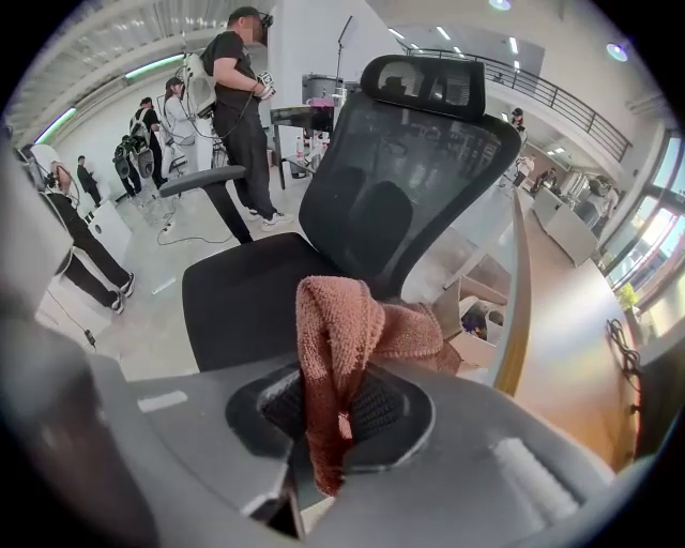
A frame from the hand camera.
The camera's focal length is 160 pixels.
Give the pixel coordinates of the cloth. <343, 322>
